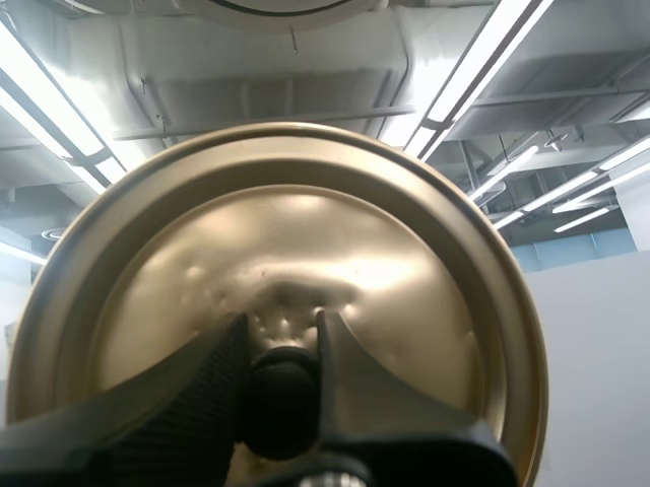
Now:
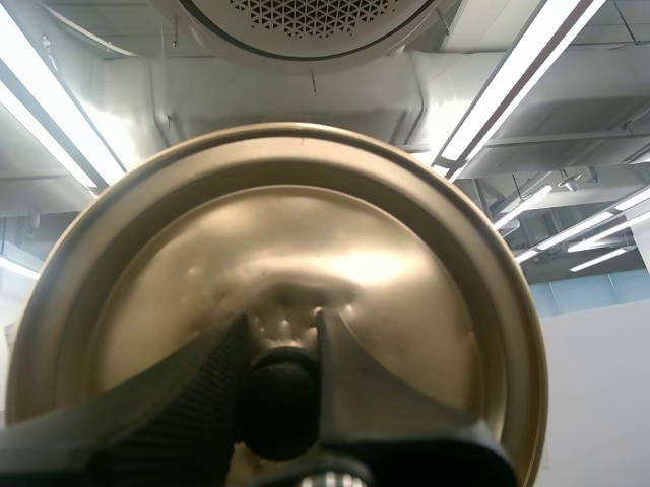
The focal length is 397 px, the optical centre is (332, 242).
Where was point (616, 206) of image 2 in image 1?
[601, 165]
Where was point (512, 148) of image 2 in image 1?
[499, 108]
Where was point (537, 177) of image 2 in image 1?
[524, 137]
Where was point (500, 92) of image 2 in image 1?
[487, 48]
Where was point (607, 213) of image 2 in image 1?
[592, 173]
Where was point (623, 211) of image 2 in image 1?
[607, 171]
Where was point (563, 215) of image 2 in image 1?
[548, 176]
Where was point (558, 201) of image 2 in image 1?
[543, 162]
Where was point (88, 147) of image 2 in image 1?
[59, 115]
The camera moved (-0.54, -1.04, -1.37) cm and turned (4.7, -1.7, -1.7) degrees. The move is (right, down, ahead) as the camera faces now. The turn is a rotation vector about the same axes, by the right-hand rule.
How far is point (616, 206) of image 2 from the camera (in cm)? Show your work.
In image 1: (601, 165)
Lens distortion: small
Corrected for the turn = (601, 165) rotated by (-4.7, 1.7, 1.7) degrees = (617, 205)
Shift in x = 617 − 616 = 1 px, too small to triangulate
Estimated depth ≈ 397.5 cm
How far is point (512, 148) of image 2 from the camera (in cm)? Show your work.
In image 1: (499, 108)
Lens distortion: small
Corrected for the turn = (499, 108) rotated by (-4.7, 1.7, 1.7) degrees = (512, 147)
Shift in y = 147 − 148 = -1 px, too small to triangulate
Estimated depth ≈ 264.1 cm
